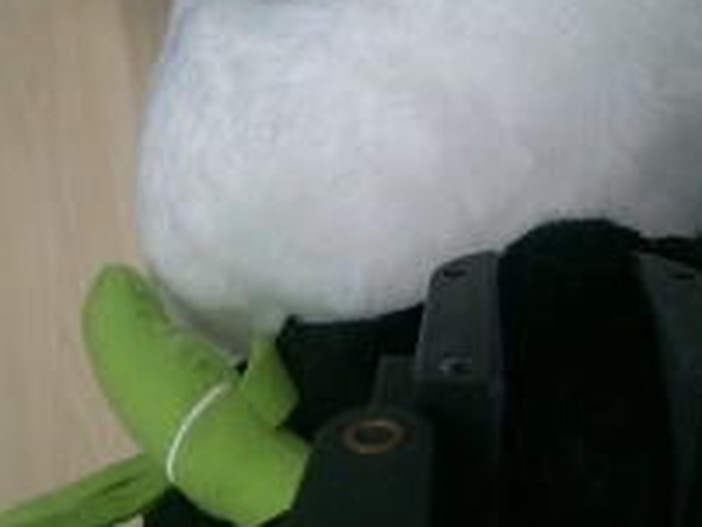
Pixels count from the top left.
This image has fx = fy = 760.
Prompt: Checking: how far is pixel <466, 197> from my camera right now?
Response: In camera coordinates, pixel <466, 197> has a depth of 115 mm.

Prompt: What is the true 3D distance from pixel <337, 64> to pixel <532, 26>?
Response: The distance separating pixel <337, 64> and pixel <532, 26> is roughly 36 mm.

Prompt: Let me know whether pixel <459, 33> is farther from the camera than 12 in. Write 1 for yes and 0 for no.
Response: 0

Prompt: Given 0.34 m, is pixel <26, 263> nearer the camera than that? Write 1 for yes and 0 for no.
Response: 0

